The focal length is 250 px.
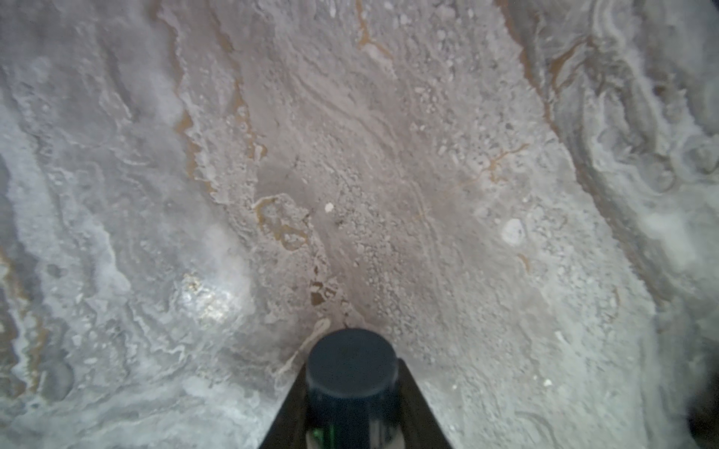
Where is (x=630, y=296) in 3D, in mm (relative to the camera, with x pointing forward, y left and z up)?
(117, -130, -28)

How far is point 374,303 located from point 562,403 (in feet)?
0.345

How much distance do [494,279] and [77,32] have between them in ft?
0.550

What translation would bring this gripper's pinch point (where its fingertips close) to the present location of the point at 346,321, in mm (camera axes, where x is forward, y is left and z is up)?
(7, 1, 17)

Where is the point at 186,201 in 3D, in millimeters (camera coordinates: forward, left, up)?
(88, 58, 10)

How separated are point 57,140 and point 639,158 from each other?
0.725ft

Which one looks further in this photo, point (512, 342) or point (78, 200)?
point (512, 342)

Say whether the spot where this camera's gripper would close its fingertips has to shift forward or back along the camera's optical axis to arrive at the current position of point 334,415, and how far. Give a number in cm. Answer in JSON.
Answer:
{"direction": "back", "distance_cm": 2.4}

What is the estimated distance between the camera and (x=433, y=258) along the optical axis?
0.102 m

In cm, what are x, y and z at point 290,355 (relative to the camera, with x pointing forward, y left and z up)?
(9.9, 2.4, -4.6)

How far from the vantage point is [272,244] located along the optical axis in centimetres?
9.4

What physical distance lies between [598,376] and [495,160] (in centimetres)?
11.2

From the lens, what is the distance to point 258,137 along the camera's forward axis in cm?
8.9

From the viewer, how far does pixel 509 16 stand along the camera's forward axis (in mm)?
94

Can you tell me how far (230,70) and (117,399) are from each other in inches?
4.66

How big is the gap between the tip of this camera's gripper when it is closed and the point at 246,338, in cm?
4.2

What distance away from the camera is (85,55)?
7.9 centimetres

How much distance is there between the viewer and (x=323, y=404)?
0.071 m

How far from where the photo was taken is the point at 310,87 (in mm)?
89

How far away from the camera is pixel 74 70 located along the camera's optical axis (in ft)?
0.261

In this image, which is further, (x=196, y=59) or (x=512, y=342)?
(x=512, y=342)

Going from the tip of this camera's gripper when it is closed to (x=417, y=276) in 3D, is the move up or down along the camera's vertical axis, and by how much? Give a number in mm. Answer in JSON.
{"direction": "up", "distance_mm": 34}

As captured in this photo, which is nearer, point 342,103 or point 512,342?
point 342,103

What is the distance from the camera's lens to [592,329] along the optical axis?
11.7 cm

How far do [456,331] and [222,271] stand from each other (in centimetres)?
9.7
